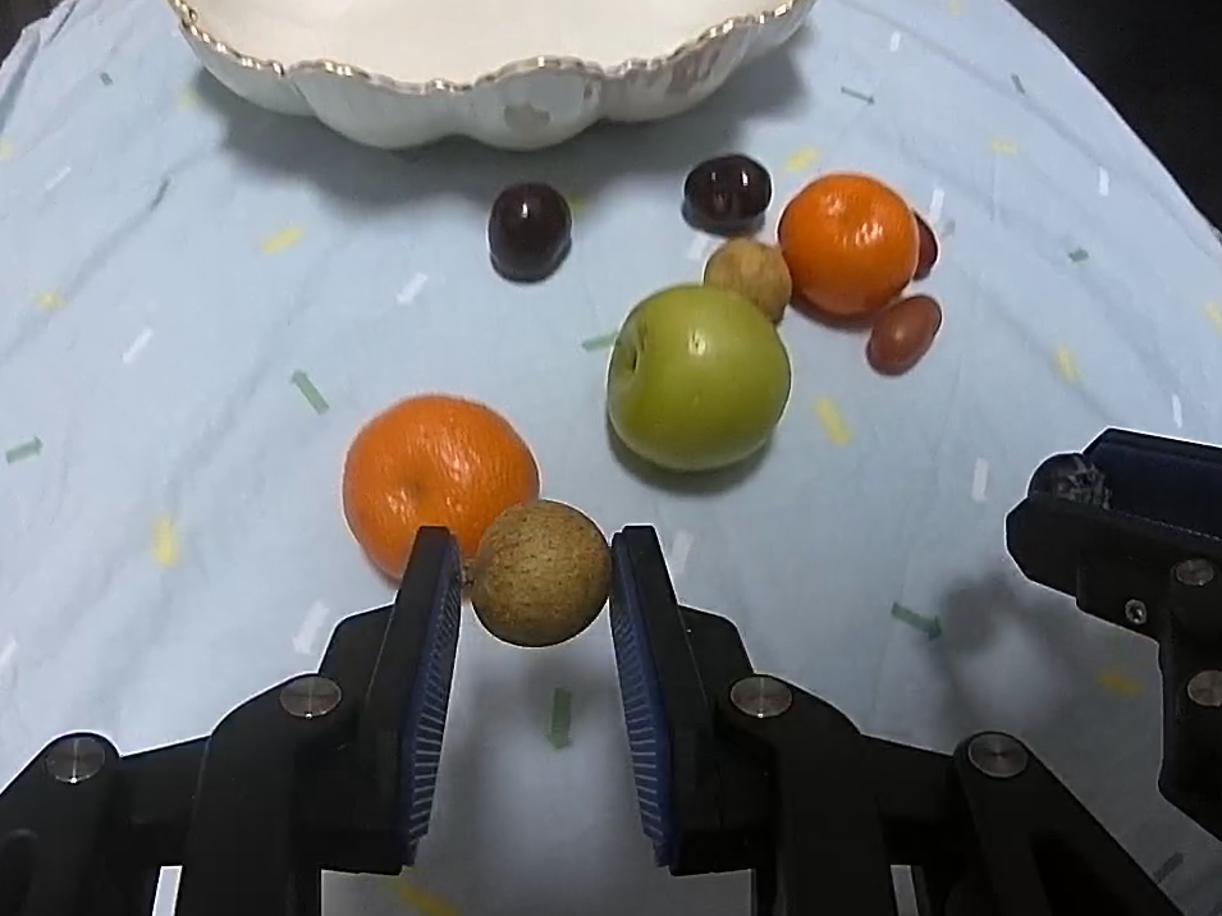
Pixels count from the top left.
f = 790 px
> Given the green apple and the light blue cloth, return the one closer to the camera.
the green apple
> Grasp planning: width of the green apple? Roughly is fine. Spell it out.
five centimetres
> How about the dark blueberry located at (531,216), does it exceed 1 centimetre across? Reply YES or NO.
YES
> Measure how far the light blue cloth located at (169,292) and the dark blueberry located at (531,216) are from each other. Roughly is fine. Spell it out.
thirteen centimetres
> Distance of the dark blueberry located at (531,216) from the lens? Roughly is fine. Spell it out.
twenty-four centimetres
